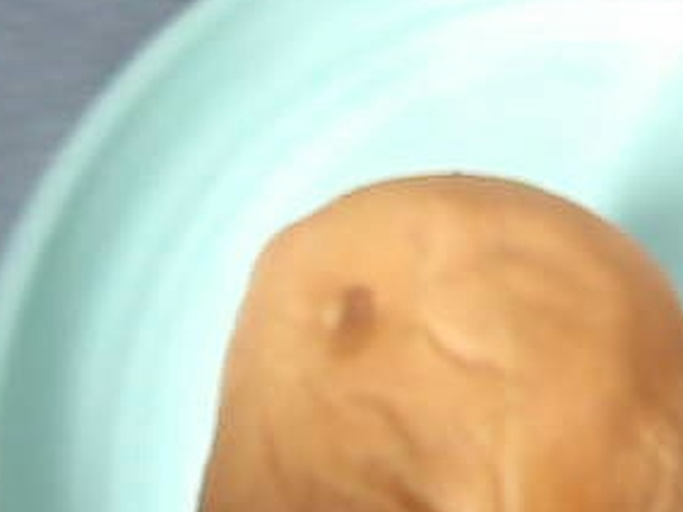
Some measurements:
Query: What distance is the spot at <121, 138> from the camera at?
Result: About 20.2 cm.
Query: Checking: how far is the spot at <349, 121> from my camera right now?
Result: 20.4 cm from the camera.
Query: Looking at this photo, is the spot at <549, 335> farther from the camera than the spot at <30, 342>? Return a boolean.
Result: False
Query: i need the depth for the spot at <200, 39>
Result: Around 20.1 cm.
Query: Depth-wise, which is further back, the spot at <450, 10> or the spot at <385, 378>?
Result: The spot at <450, 10> is deeper.
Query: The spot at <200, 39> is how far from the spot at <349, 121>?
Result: They're about 3.0 cm apart.
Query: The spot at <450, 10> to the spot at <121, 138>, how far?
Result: It comes to 6.4 cm.
